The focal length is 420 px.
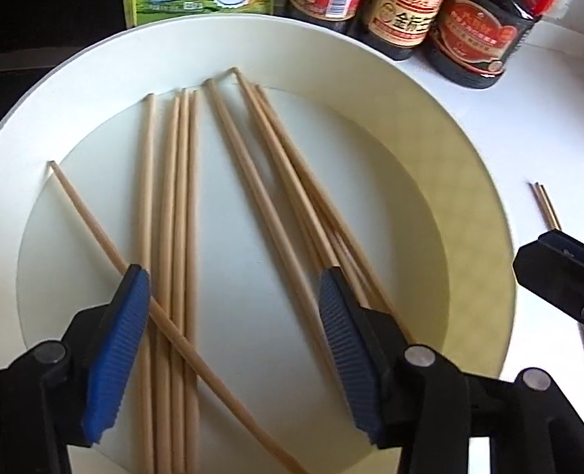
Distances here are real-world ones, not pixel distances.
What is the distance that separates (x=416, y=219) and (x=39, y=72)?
0.315 meters

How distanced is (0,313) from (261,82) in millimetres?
225

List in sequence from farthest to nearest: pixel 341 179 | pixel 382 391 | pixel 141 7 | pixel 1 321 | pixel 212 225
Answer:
pixel 141 7
pixel 341 179
pixel 212 225
pixel 1 321
pixel 382 391

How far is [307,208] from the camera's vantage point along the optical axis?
24.2 centimetres

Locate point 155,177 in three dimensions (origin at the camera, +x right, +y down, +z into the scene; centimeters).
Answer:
(-8.2, -3.5, 23.9)

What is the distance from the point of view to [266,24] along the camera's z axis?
23.8 cm

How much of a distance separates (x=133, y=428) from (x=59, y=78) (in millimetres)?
195

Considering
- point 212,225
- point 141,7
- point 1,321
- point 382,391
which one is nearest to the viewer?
point 382,391

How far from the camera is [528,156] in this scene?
13.92 inches

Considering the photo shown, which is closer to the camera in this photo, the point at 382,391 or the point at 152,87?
the point at 382,391

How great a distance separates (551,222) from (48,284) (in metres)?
0.392

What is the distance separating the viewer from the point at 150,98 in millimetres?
255

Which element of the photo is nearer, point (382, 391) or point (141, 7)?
point (382, 391)

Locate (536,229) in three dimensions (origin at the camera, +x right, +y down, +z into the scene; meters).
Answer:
(0.215, 0.002, 0.320)

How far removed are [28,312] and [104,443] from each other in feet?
0.270

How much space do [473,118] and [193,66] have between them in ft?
0.855

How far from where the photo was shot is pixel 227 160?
10.05 inches

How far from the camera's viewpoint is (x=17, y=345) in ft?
0.586

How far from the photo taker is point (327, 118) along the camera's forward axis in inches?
11.19

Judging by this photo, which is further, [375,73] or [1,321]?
[375,73]

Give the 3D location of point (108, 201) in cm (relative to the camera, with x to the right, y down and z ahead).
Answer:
(-10.8, -1.9, 22.8)

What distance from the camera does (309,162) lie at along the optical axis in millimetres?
267

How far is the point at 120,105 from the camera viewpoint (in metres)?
0.248
